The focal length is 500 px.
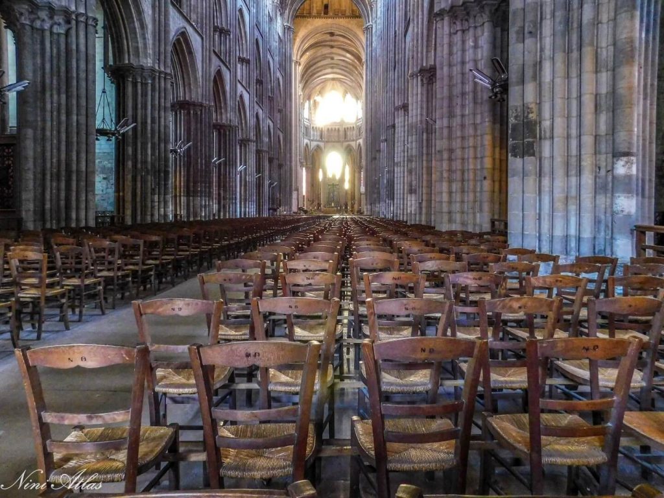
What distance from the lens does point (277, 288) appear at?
603 cm

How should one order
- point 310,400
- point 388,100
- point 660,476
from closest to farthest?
point 310,400 → point 660,476 → point 388,100

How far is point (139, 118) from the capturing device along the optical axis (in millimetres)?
19969

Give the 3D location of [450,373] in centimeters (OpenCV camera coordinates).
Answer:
(112, 117, 470)

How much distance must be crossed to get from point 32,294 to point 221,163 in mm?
27025

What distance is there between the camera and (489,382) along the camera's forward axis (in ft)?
9.23

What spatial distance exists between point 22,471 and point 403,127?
99.1 ft

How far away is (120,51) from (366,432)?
20833mm

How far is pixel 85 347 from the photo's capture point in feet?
6.81

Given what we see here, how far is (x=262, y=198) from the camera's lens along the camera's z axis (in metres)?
43.9

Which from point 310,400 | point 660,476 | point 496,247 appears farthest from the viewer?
point 496,247

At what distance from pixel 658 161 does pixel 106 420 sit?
15583mm

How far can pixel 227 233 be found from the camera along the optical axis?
1523 centimetres

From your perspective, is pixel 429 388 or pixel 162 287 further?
pixel 162 287

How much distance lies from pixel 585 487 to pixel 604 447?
0.40 meters

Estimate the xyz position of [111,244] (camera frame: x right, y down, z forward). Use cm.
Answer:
(-343, -8, 778)

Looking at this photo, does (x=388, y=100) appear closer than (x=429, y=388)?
No

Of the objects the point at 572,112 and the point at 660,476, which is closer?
the point at 660,476

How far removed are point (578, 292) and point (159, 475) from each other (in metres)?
3.23

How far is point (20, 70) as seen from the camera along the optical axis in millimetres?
13383

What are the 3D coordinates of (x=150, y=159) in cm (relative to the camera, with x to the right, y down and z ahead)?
(-737, -364, 2025)

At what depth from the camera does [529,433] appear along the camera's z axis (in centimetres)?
229

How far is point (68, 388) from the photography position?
13.8ft
